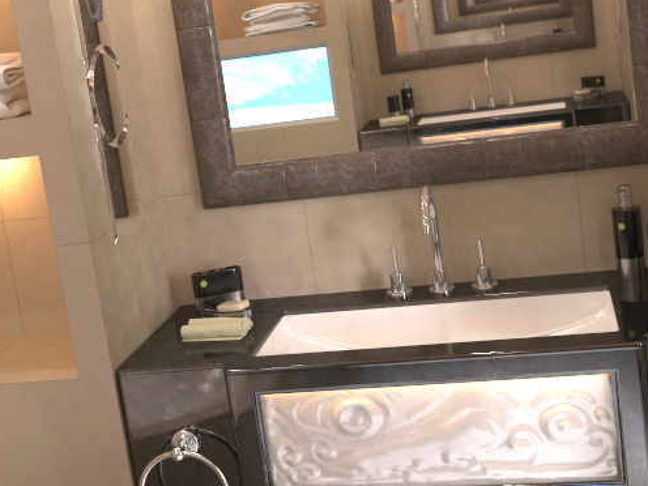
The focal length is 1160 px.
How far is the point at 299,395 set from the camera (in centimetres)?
237

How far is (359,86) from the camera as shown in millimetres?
2703

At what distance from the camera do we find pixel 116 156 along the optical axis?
2572 millimetres

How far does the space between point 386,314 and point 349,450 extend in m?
0.42

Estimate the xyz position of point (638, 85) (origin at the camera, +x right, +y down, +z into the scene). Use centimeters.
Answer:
(69, -35, 259)

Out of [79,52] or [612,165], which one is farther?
[612,165]

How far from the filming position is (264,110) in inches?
108

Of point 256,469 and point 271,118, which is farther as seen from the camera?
point 271,118

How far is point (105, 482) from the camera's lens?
2.52 m

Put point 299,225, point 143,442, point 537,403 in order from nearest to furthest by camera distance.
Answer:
1. point 537,403
2. point 143,442
3. point 299,225

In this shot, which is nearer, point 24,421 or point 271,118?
point 24,421

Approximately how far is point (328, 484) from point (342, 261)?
0.62 m

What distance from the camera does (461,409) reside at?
2315 mm

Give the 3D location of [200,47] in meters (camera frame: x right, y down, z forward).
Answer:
(-0.29, -0.46, 2.72)

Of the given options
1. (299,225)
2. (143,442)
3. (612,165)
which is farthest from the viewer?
(299,225)

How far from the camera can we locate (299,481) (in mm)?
2411

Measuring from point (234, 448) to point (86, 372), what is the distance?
354mm

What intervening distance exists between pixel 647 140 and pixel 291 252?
866 millimetres

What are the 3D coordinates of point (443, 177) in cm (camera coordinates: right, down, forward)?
(28, -15, 270)

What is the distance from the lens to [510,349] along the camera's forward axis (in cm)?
226

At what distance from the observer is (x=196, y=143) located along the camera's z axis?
9.14 feet

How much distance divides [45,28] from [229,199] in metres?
0.68

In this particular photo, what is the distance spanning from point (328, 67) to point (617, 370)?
38.3 inches
